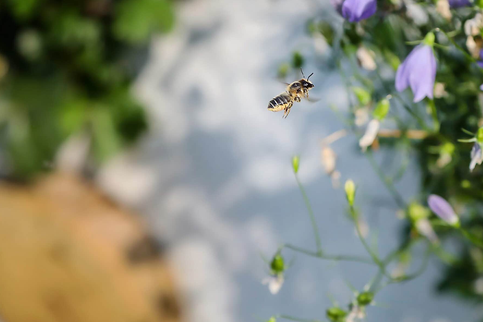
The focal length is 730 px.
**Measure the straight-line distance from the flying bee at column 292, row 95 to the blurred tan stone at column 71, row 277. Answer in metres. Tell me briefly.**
Approximately 0.188 metres.

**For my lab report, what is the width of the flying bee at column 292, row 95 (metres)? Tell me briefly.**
Somewhere near 0.005 metres.

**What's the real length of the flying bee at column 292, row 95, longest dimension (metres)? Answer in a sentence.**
That's around 0.012 metres.

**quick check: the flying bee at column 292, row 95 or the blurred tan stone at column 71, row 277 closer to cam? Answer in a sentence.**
That would be the flying bee.

